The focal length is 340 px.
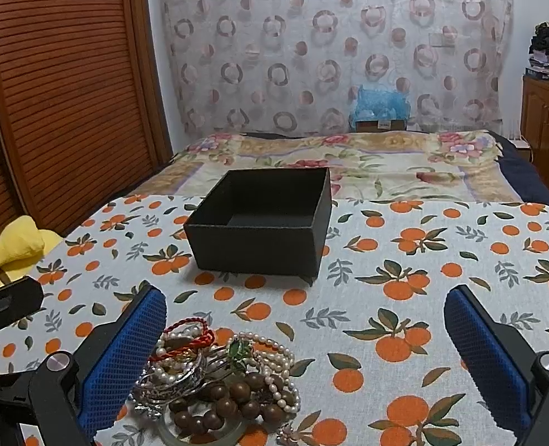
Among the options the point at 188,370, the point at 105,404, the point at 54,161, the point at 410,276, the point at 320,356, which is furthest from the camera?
the point at 54,161

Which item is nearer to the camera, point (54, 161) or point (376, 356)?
point (376, 356)

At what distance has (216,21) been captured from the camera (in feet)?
6.444

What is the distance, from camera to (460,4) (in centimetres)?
152.2

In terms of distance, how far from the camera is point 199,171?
131.7 cm

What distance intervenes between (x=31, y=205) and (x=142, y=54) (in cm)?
80.1

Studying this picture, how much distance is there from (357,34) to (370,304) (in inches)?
79.54

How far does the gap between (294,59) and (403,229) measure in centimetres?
194.2

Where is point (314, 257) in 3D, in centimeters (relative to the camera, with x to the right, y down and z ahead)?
(3.6, 3.1, 30.8)

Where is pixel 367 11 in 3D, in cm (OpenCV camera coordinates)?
(54.8, -128.0, 173.8)

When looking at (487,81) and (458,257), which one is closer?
(458,257)

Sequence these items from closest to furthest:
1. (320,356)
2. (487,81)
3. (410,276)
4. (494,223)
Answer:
(320,356)
(410,276)
(494,223)
(487,81)

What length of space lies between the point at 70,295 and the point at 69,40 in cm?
99.1

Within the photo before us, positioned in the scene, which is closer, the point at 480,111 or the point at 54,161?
the point at 54,161

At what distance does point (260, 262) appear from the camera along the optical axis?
0.327 meters

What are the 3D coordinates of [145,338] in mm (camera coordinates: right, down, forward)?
(-41, 37, 98)

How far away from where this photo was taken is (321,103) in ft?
6.929

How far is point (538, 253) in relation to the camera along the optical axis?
0.909 ft

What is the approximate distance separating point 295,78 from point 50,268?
1986mm

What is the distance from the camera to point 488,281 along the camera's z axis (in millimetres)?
267

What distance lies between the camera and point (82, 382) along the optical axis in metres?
0.067

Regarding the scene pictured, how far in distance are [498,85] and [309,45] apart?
1.248 m

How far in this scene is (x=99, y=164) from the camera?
113.6cm
